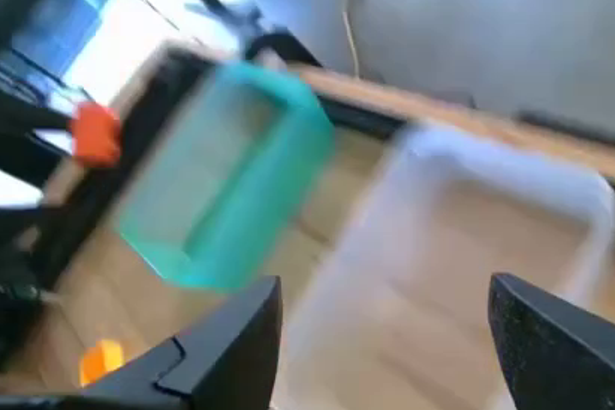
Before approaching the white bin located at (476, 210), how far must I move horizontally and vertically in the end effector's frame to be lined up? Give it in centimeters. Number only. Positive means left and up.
(-7.6, -5.8)

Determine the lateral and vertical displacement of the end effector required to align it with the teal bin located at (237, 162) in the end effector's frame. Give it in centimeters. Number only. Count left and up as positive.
(11.8, -6.9)

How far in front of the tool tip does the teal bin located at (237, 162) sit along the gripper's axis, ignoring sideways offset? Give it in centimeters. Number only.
37.3

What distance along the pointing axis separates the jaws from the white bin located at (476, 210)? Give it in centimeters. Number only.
20.7

